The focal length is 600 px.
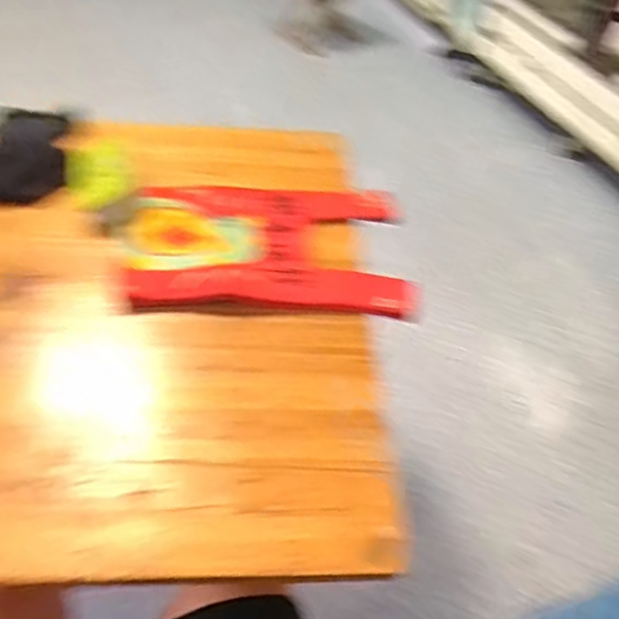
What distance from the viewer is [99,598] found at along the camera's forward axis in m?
0.575

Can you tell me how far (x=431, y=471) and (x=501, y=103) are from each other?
1.406m

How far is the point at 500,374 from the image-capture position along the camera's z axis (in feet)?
4.589

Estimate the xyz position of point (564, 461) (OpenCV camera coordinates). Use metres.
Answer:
(0.488, 0.289, 1.140)

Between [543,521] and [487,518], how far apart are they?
0.094 m

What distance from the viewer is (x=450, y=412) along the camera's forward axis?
1.205 m

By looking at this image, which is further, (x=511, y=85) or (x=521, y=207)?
(x=511, y=85)

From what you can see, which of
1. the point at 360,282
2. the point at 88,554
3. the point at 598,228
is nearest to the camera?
the point at 88,554

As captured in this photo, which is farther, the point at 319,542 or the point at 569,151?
the point at 569,151

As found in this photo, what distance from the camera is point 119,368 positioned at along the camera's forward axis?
0.609 metres

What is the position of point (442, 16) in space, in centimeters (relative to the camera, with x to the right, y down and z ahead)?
(51.5, -113.6, 231.5)

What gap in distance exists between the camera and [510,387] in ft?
4.487

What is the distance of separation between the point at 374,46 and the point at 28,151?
1.805 metres

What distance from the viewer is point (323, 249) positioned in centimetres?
77.0

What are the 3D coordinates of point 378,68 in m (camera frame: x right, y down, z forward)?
(0.262, -0.908, 2.249)

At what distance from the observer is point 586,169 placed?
5.914ft

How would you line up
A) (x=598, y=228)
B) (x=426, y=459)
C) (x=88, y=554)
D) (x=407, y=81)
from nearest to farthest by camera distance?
(x=88, y=554) → (x=426, y=459) → (x=598, y=228) → (x=407, y=81)

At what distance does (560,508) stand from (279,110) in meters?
1.702

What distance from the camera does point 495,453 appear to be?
1136 mm

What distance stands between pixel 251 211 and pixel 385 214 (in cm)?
17.4

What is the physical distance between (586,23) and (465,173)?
1.825 ft

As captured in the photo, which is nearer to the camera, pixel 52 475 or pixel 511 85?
pixel 52 475

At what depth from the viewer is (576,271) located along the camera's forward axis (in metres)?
1.706
